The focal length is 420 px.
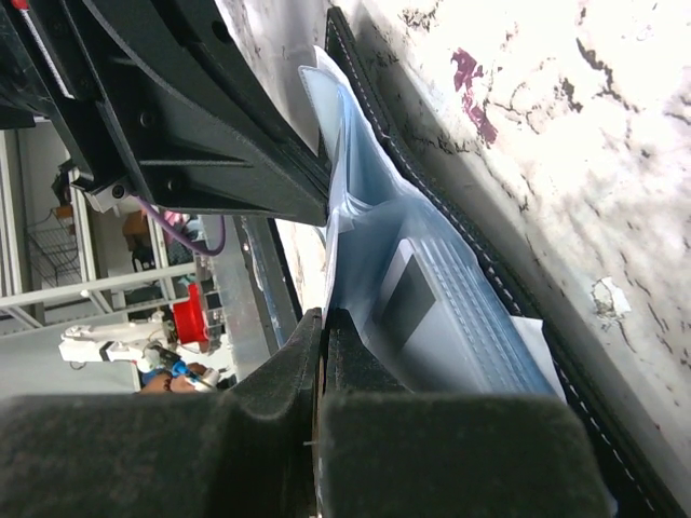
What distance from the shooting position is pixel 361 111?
0.407 feet

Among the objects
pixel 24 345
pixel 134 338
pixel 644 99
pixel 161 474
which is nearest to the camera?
pixel 161 474

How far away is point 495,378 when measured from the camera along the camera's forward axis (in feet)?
0.28

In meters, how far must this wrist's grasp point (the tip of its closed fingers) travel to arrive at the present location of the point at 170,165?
0.10

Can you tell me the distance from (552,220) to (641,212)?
0.02m

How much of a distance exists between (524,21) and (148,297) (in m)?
2.68

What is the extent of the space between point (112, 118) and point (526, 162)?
149 mm

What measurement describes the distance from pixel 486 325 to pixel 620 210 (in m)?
0.03

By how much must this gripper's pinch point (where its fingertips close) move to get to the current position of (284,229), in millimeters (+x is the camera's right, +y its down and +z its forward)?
(-38, -42, 139)

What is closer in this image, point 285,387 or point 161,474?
point 161,474

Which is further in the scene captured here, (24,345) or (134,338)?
(24,345)

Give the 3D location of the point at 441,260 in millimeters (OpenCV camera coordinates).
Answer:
(22, 0, 101)

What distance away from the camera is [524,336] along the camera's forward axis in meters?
0.09

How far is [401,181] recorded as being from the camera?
11.2cm

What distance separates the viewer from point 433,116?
11.5 centimetres

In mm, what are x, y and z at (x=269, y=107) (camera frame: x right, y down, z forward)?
(-31, -60, 164)

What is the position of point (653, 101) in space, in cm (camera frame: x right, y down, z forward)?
(4.7, -2.5, 6.5)

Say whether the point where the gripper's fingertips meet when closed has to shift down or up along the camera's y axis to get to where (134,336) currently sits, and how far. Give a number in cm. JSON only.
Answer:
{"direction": "down", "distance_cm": 16.8}

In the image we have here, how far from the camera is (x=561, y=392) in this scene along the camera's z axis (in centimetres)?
8.1

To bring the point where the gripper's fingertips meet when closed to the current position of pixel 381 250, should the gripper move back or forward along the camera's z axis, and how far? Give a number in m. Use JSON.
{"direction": "back", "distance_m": 0.028}

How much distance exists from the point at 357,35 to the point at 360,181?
2.32 inches

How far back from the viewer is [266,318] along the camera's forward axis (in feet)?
1.31

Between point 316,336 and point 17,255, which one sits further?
point 17,255

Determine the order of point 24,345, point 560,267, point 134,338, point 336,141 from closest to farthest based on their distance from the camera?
point 560,267
point 336,141
point 134,338
point 24,345

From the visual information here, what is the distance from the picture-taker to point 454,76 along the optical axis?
0.10m

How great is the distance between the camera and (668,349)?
7.0 cm

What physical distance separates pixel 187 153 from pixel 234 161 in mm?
23
